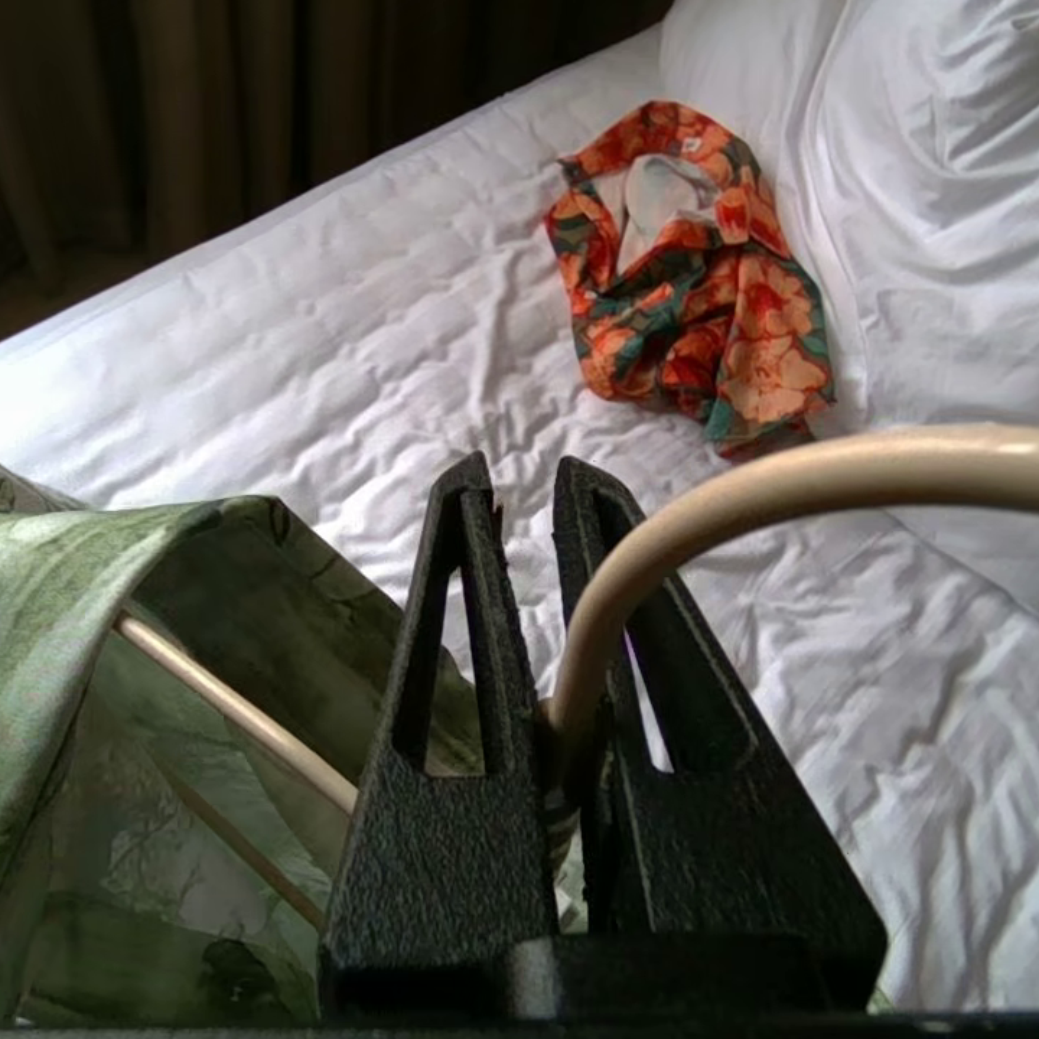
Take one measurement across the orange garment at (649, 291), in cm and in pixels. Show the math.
True size ≈ 22.5 cm
Opposite edges: (569, 312), (792, 255)
Size in pixels = √((792 - 569)² + (312 - 255)²) = 230 px
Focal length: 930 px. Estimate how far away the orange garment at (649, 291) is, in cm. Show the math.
Depth = focal length · true size / size in pixels = 930 · 22.5 / 230 = 91.0 cm
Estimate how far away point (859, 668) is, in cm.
80.9
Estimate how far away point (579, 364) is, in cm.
95.7
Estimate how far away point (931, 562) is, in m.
0.88
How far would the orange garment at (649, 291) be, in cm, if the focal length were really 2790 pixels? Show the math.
Depth = focal length · true size / size in pixels = 2790 · 22.5 / 230 = 272.9 cm
